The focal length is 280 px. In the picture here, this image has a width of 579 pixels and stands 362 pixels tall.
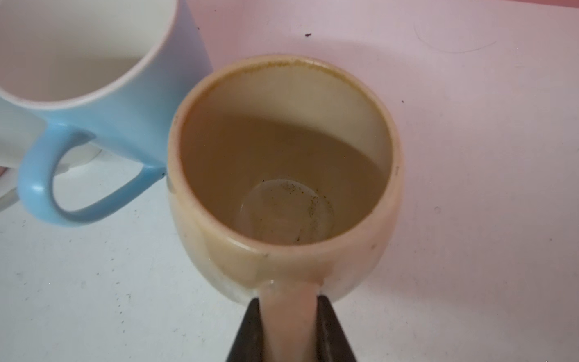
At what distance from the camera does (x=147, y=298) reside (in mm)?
180

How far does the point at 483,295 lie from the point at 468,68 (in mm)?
149

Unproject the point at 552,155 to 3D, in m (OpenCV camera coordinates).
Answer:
(0.177, -0.016, 0.186)

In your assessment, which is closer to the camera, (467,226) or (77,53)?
(77,53)

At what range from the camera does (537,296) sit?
0.167 meters

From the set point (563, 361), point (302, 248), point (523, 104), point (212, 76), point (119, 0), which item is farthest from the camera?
point (523, 104)

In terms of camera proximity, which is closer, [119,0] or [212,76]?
[212,76]

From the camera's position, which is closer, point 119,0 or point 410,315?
point 119,0

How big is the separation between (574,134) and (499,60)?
0.068 metres

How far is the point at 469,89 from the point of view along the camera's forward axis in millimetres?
201

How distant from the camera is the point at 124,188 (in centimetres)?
15.1

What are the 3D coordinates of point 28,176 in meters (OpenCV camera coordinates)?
(-0.100, -0.002, 0.104)

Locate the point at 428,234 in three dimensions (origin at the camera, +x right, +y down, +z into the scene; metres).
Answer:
(0.088, 0.031, 0.179)

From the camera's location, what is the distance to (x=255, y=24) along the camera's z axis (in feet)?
0.748

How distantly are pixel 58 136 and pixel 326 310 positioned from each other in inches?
4.65

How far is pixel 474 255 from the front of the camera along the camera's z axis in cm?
17.4

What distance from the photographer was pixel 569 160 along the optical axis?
0.184 meters

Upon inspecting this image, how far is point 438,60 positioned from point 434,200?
0.343 feet

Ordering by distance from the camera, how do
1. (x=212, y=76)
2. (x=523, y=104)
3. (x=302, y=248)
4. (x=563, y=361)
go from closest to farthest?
(x=302, y=248)
(x=212, y=76)
(x=563, y=361)
(x=523, y=104)

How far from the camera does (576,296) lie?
0.166m

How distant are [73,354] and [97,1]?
19.0 centimetres

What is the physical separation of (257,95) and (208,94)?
23 millimetres

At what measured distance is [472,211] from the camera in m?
0.180
